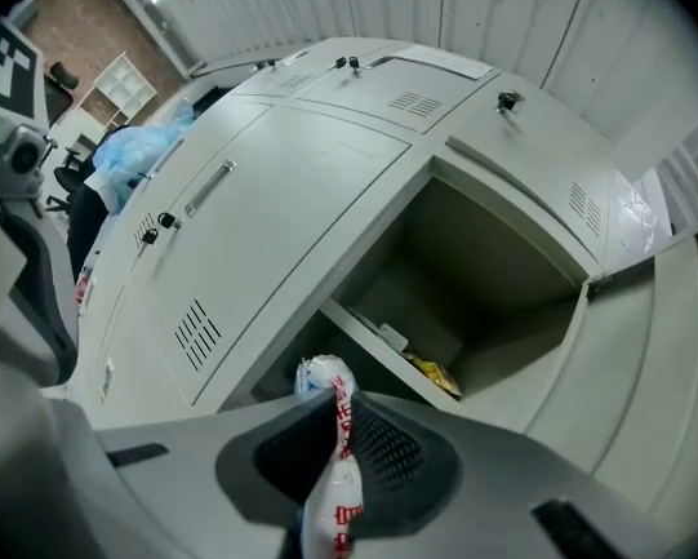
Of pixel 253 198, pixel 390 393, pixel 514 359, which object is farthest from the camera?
pixel 390 393

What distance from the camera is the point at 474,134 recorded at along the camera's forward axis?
0.661 feet

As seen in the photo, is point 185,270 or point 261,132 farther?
point 261,132

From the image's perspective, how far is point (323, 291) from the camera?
0.641ft

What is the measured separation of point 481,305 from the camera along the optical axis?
17.88 inches

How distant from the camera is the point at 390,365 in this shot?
205mm

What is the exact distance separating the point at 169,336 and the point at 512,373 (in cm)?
51.2

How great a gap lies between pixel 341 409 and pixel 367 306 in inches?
19.08

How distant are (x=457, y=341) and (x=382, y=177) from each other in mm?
512

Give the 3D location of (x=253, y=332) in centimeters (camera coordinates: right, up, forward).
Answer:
(-9.7, -5.3, 18.1)

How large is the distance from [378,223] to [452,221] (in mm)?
154

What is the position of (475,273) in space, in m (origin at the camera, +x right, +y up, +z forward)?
(0.256, 0.016, 0.357)

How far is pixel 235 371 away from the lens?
0.172 metres

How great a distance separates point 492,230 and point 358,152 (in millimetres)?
203

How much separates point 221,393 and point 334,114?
0.410 metres

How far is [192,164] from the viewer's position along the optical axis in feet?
0.966

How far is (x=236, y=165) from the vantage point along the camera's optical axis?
0.259 m

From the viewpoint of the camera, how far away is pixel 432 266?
1.642 feet

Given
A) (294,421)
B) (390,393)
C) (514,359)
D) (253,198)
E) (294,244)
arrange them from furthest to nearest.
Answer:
(390,393), (514,359), (253,198), (294,244), (294,421)

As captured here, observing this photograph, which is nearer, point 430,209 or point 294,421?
point 294,421

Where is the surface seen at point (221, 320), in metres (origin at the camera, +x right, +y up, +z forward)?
(-0.142, -0.044, 0.190)

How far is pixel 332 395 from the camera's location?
100 millimetres

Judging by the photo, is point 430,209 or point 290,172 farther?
point 430,209
